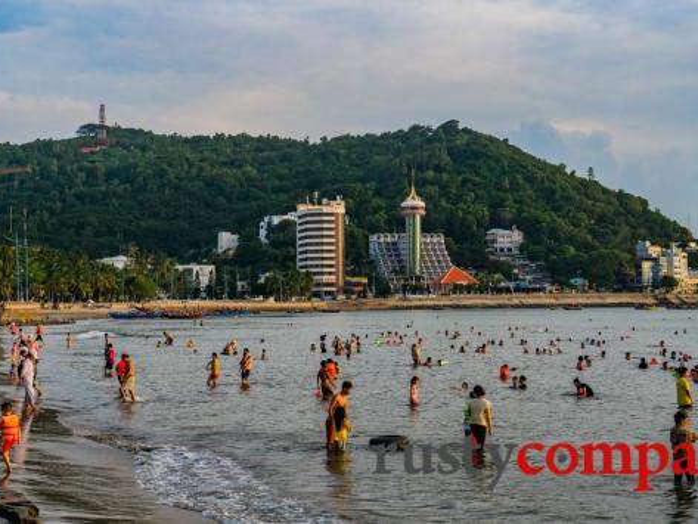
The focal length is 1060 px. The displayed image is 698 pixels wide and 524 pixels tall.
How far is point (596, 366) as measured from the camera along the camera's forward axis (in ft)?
198

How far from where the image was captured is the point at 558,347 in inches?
3104

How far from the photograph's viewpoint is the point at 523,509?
19468 mm

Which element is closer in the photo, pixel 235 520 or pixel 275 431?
pixel 235 520

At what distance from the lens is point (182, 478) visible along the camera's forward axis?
22.2 metres

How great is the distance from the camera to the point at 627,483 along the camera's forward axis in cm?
2165

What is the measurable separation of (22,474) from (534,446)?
12774mm

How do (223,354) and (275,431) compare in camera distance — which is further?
(223,354)

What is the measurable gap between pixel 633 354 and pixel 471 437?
50428 millimetres

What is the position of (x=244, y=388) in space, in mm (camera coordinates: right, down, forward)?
(-4238, 5141, 43255)

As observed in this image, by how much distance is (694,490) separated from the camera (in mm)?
20850

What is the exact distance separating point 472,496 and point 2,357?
42.5 metres

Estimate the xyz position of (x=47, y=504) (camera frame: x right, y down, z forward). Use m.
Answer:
(-5.00, 4.02, 17.84)

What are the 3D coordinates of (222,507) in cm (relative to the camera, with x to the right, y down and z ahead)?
(-230, 445, 1940)

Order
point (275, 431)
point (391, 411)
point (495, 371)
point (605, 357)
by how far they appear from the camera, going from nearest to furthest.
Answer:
point (275, 431) → point (391, 411) → point (495, 371) → point (605, 357)

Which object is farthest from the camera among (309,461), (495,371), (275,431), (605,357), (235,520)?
(605,357)

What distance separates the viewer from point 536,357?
227 ft

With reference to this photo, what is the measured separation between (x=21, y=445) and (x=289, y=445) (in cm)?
648

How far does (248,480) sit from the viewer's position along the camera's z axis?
72.9 feet

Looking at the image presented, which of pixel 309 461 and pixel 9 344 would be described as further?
pixel 9 344

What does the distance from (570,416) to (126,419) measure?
45.6ft

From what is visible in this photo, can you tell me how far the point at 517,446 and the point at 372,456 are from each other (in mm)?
4264

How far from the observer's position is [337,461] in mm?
24131
